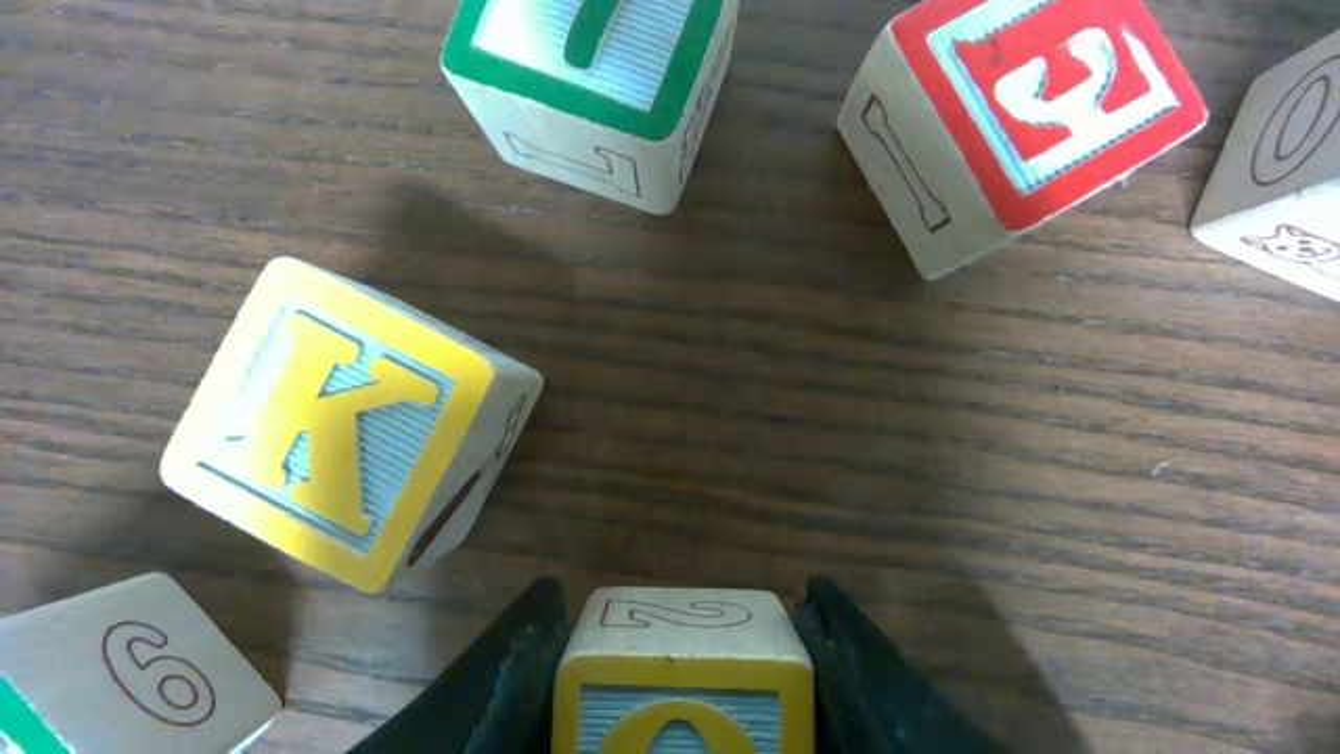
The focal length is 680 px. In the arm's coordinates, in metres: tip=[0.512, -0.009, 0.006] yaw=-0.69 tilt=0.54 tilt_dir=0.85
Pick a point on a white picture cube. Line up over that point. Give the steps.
White picture cube: pixel (128, 681)
Going straight down, the gripper lands at: (668, 619)
Offset right in the image ≈ -0.070 m
Offset up in the image ≈ -0.007 m
Image right, in the arm's axes = (cos(yaw), sin(yaw)) = (cos(-0.69), sin(-0.69)) = (0.771, -0.637)
Image up, in the arm's axes = (-sin(yaw), cos(yaw)) = (0.637, 0.771)
Move = offset right × image right + offset up × image up = -0.070 × (0.771, -0.637) + (-0.007) × (0.637, 0.771) = (-0.058, 0.039) m
Goal = tip + move = (0.512, -0.009) + (-0.058, 0.039) = (0.454, 0.030) m
Length of the move = √((-0.058)² + 0.039²) = 0.070 m
Lined up already (within 0.02 m)? 0.070 ≥ 0.02, so no
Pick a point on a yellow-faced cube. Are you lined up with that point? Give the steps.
Yellow-faced cube: pixel (342, 442)
Going straight down, the gripper lands at: (668, 619)
Offset right in the image ≈ -0.038 m
Offset up in the image ≈ 0.024 m
Image right, in the arm's axes = (cos(yaw), sin(yaw)) = (cos(-0.69), sin(-0.69)) = (0.771, -0.637)
Image up, in the arm's axes = (-sin(yaw), cos(yaw)) = (0.637, 0.771)
Move = offset right × image right + offset up × image up = -0.038 × (0.771, -0.637) + 0.024 × (0.637, 0.771) = (-0.014, 0.043) m
Goal = tip + move = (0.512, -0.009) + (-0.014, 0.043) = (0.498, 0.034) m
Length of the move = √((-0.014)² + 0.043²) = 0.045 m
Lined up (within 0.02 m)? 0.045 ≥ 0.02, so no
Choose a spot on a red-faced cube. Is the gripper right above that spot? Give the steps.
Red-faced cube: pixel (1020, 97)
Going straight down, the gripper lands at: (668, 619)
Offset right in the image ≈ 0.041 m
Offset up in the image ≈ 0.066 m
Image right, in the arm's axes = (cos(yaw), sin(yaw)) = (cos(-0.69), sin(-0.69)) = (0.771, -0.637)
Image up, in the arm's axes = (-sin(yaw), cos(yaw)) = (0.637, 0.771)
Move = offset right × image right + offset up × image up = 0.041 × (0.771, -0.637) + 0.066 × (0.637, 0.771) = (0.074, 0.025) m
Goal = tip + move = (0.512, -0.009) + (0.074, 0.025) = (0.586, 0.016) m
Length of the move = √(0.074² + 0.025²) = 0.078 m
Lined up (within 0.02 m)? 0.078 ≥ 0.02, so no
